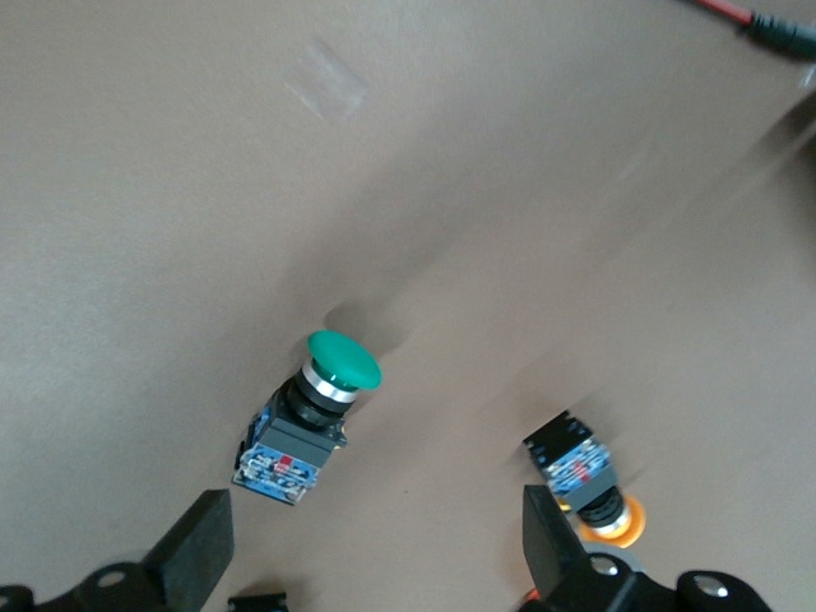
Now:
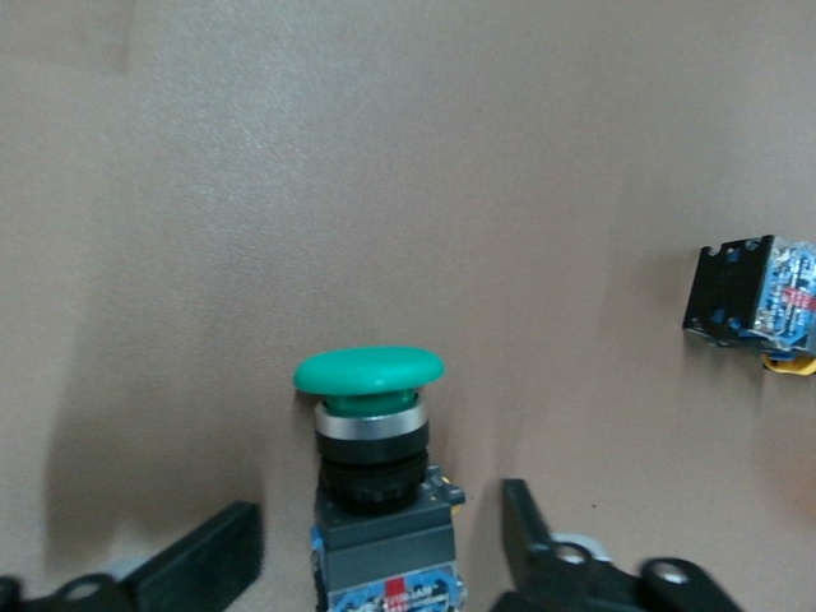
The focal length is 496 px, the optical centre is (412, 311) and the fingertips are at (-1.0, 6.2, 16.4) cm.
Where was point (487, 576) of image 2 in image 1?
[329, 485]
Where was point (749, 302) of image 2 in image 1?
[555, 455]
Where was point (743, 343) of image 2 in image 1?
[541, 472]
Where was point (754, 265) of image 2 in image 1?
[573, 440]
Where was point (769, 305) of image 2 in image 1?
[562, 464]
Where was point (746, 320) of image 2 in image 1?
[546, 463]
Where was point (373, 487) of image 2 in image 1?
[307, 412]
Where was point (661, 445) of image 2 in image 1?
[464, 488]
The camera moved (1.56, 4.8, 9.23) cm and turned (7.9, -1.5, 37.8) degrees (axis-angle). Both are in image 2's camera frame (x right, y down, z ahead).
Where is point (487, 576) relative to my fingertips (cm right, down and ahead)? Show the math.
Same point in image 1: (329, 485)
Lens distortion: small
Corrected for the turn = (329, 485) rotated by (-7.9, 1.5, -37.8) degrees = (491, 573)
Shift in x = 491 - 487 = 4 px, too small to triangulate
Estimated depth ≈ 15.8 cm
Right of the camera = (x - centre x) · depth / focal length = (487 - 412) · 15.8 / 496 = 2.4 cm
Down from the camera = (y - centre y) · depth / focal length = (576 - 311) · 15.8 / 496 = 8.4 cm
From the fingertips = (right, down, depth) - fingertips = (2.4, 8.4, 15.8) - (-1.0, 6.2, 16.4) = (3.4, 2.2, -0.6) cm
If I closed now, would that point be between the fingertips? no
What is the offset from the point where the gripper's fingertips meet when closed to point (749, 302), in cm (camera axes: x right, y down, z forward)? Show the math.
Same point in image 1: (555, 455)
Lens distortion: small
Corrected for the turn = (555, 455) rotated by (-7.9, 1.5, -37.8) degrees = (657, 399)
Shift in y = 399 - 302 = 97 px
Pixels from centre = 399 - 311 = 88 px
Depth = (focal length · move down - pixels from centre · move ahead) / shift = (496 · 4.8 - 88 · 9.23) / 97 = (2380.8 - 812.24) / 97 = 1568.56 / 97 = 16.2 cm
Right of the camera = (x - centre x) · depth / focal length = (749 - 412) · 16.2 / 496 = 11.0 cm
Down from the camera = (y - centre y) · depth / focal length = (302 - 311) · 16.2 / 496 = -0.3 cm
From the fingertips = (right, down, depth) - fingertips = (11.0, -0.3, 16.2) - (-1.0, 6.2, 16.4) = (12.0, -6.5, -0.2) cm
If I closed now, would that point be between the fingertips? no
